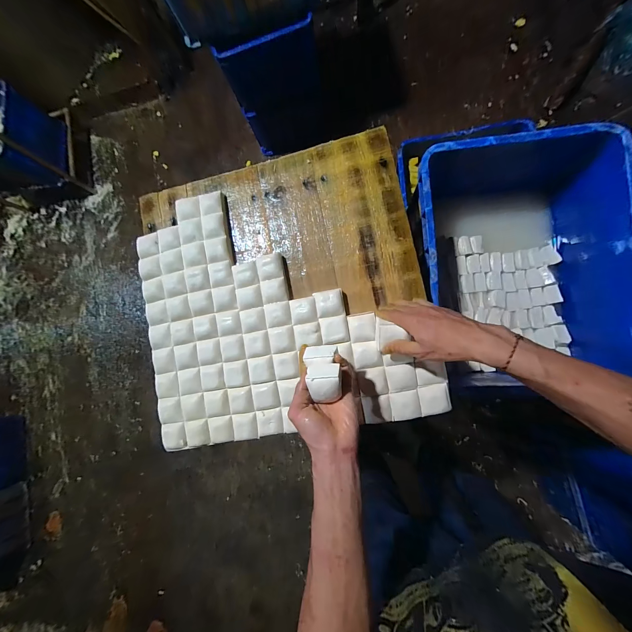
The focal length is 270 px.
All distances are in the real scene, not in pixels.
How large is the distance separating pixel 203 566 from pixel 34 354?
4.934ft

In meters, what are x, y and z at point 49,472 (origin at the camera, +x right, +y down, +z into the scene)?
(-1.438, 0.842, 1.477)

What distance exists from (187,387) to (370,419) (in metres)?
0.34

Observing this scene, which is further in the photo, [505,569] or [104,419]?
[104,419]

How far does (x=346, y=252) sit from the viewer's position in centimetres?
49.7

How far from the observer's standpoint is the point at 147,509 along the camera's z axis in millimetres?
1432

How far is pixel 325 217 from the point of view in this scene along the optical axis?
0.51m

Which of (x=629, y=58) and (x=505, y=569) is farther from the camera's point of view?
(x=629, y=58)

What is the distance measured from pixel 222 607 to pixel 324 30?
293.9 cm

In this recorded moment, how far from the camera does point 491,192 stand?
2.201ft

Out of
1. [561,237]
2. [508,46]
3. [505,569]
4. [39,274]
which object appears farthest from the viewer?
[39,274]

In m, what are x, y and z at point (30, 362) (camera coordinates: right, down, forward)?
(-1.630, 0.265, 1.566)

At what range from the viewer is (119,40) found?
1.53 metres

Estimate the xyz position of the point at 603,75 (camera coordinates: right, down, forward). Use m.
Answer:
(1.185, -0.991, 1.128)

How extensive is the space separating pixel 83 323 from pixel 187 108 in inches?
53.01

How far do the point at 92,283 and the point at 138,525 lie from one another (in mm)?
1339

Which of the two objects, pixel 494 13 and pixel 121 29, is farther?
pixel 121 29

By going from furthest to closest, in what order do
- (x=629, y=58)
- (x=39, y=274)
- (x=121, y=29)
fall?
1. (x=39, y=274)
2. (x=121, y=29)
3. (x=629, y=58)

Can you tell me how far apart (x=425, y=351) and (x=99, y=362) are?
1792mm

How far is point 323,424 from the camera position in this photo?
336mm

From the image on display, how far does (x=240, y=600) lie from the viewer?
132.6cm

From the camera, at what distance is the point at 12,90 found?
4.177 ft

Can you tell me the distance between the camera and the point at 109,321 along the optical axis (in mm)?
1535
